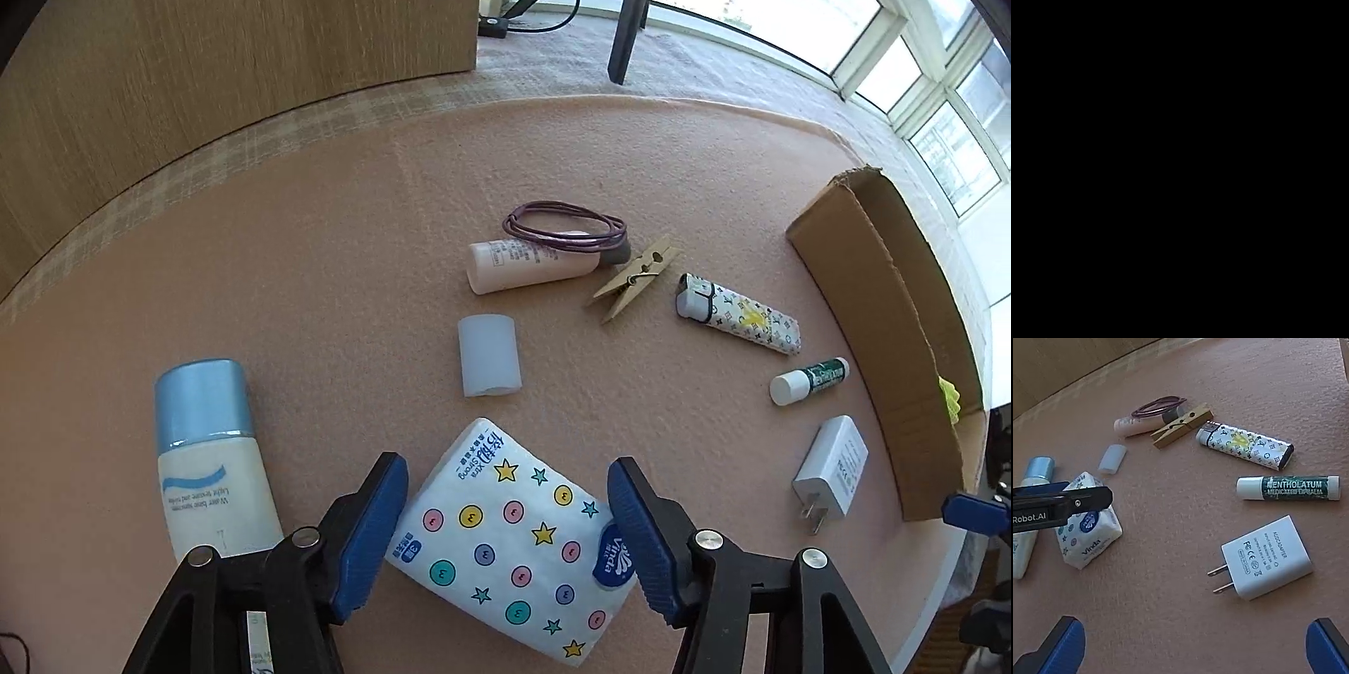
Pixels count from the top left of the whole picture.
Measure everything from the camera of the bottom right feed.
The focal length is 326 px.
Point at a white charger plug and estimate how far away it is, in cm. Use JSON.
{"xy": [1266, 558], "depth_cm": 18.4}
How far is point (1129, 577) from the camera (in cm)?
25.2
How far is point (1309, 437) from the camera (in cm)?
22.6
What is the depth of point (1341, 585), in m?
0.179
